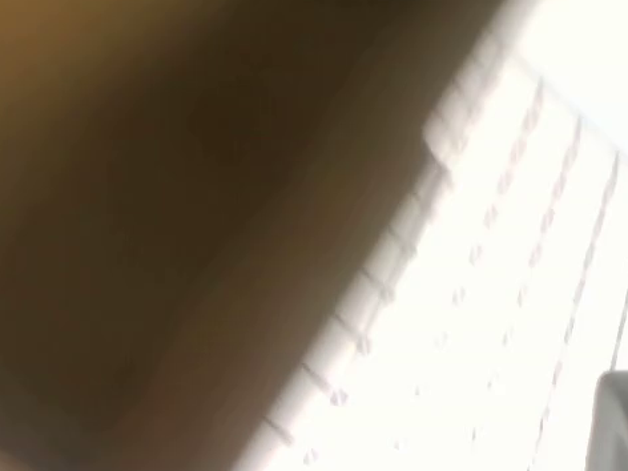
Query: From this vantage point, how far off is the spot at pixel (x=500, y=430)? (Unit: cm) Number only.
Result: 49.3
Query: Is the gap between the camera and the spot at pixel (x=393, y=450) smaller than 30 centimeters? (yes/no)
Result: no
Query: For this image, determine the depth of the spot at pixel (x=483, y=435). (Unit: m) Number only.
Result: 0.484
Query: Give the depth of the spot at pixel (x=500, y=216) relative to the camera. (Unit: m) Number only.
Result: 0.572
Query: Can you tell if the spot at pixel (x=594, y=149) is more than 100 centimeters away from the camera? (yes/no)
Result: no
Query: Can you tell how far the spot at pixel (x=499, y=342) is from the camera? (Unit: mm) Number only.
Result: 522
